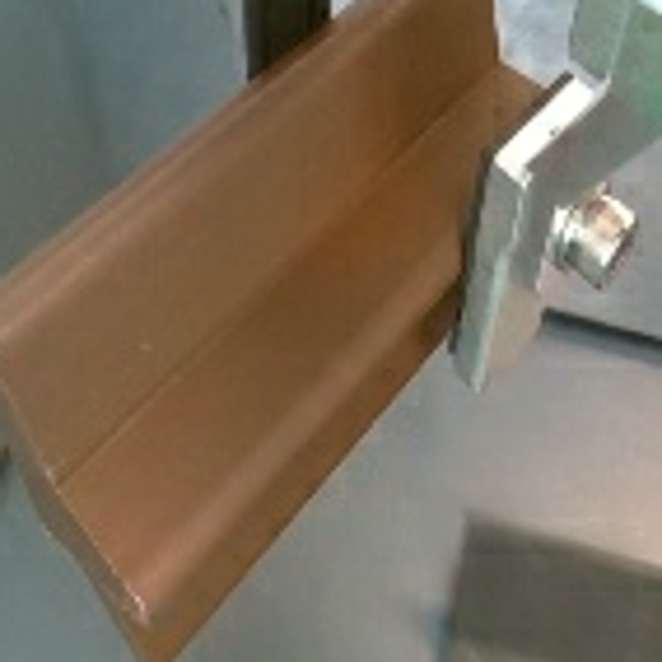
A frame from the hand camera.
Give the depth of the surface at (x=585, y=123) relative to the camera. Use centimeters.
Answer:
around 11.8 cm
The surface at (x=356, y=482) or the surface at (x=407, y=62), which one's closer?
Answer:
the surface at (x=407, y=62)
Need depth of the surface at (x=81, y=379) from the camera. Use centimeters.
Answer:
around 11.4 cm
